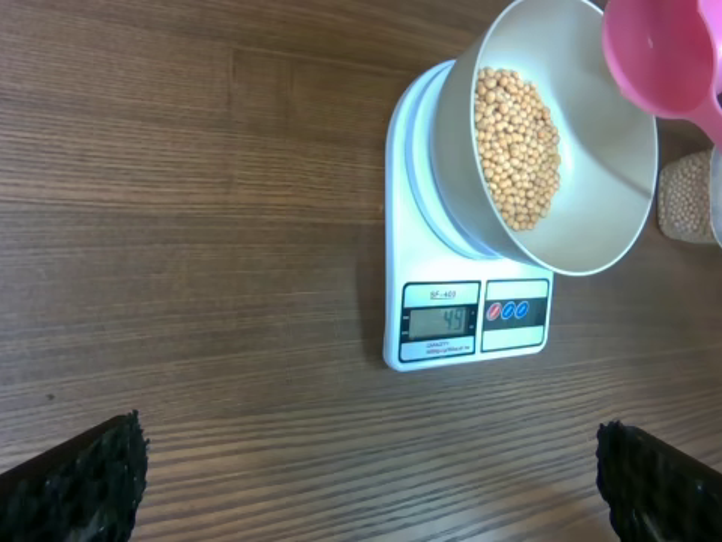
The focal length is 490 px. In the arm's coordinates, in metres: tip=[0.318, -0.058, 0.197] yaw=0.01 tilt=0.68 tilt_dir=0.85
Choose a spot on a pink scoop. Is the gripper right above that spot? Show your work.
Pink scoop: pixel (677, 42)
Spot straight below the gripper: (207, 339)
Error right in the image ≈ 0.191 m
Error up in the image ≈ 0.151 m
Image right, in the arm's axes = (cos(yaw), sin(yaw)) = (cos(0.01), sin(0.01)) = (1.000, 0.010)
Image up, in the arm's axes = (-sin(yaw), cos(yaw)) = (-0.010, 1.000)
Move = error right · image right + error up · image up = 0.191 · (1.000, 0.010) + 0.151 · (-0.010, 1.000) = (0.189, 0.153) m
New position = tip + move = (0.318, -0.058) + (0.189, 0.153) = (0.507, 0.095) m
Length of the move = √(0.189² + 0.153²) = 0.243 m
Lined up (within 0.02 m)? 0.243 ≥ 0.02, so no
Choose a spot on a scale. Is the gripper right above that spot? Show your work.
Scale: pixel (467, 298)
Spot straight below the gripper: (207, 339)
Error right in the image ≈ 0.175 m
Error up in the image ≈ 0.023 m
Image right, in the arm's axes = (cos(yaw), sin(yaw)) = (cos(0.01), sin(0.01)) = (1.000, 0.010)
Image up, in the arm's axes = (-sin(yaw), cos(yaw)) = (-0.010, 1.000)
Move = error right · image right + error up · image up = 0.175 · (1.000, 0.010) + 0.023 · (-0.010, 1.000) = (0.175, 0.025) m
New position = tip + move = (0.318, -0.058) + (0.175, 0.025) = (0.493, -0.033) m
Length of the move = √(0.175² + 0.025²) = 0.177 m
Lined up (within 0.02 m)? 0.177 ≥ 0.02, so no
